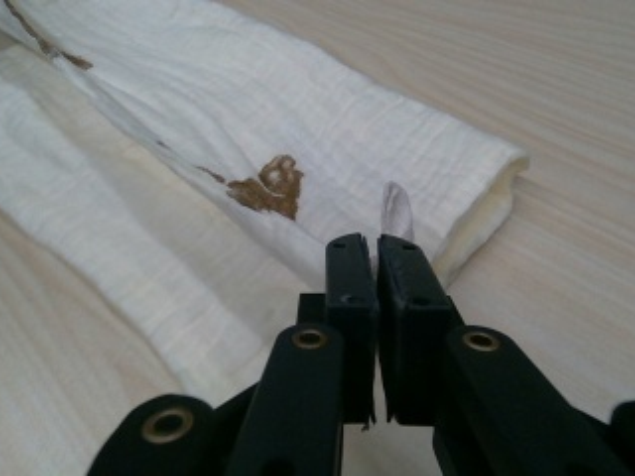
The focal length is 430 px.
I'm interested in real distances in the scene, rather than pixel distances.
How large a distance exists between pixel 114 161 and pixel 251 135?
6.6 cm

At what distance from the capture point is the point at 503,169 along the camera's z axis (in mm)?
162

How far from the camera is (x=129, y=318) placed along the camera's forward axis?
15.9cm

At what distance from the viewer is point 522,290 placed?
155 mm

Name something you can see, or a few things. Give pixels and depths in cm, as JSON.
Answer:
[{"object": "brown stain", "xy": [268, 187], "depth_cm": 18.6}]

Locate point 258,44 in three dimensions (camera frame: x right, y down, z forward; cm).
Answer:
(-3.1, -10.5, 23.4)

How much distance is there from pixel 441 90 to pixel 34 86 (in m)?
0.225

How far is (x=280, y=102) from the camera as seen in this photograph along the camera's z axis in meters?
0.213

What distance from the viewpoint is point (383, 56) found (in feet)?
0.790

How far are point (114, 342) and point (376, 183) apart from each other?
4.54 inches

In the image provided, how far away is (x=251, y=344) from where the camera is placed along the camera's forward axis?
149 millimetres

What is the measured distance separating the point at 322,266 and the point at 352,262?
0.206 feet

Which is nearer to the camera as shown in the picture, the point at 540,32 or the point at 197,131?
the point at 197,131

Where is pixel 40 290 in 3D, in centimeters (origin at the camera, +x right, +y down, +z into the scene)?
(-10.7, 2.0, 16.8)

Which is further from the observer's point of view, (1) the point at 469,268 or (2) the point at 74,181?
(2) the point at 74,181

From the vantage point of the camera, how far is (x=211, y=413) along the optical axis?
59mm

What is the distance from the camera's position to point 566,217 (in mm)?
172

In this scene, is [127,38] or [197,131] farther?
[127,38]
